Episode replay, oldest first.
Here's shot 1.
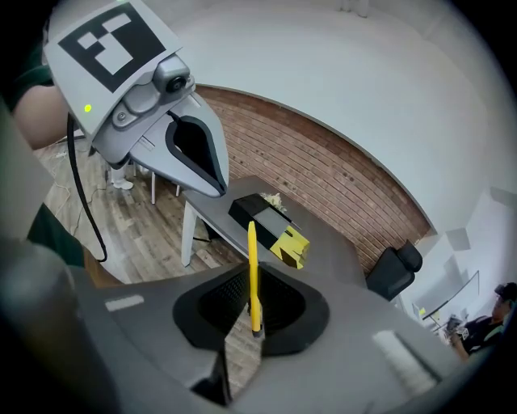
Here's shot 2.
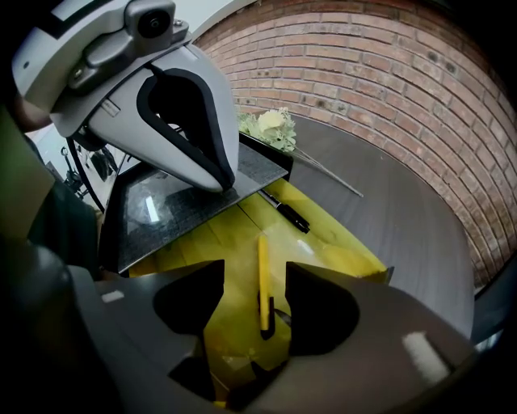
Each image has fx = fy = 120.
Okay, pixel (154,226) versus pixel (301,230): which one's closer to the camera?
Pixel (154,226)
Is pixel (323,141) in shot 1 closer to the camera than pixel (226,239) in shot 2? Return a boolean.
False
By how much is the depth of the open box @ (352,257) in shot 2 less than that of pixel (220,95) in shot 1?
1.01m
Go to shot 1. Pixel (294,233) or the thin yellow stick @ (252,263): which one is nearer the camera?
The thin yellow stick @ (252,263)
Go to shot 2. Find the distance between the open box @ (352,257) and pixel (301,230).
About 0.07m
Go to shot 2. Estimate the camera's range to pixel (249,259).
About 0.13m
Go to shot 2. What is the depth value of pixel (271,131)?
About 0.24m
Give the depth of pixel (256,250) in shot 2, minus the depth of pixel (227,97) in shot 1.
-0.96m
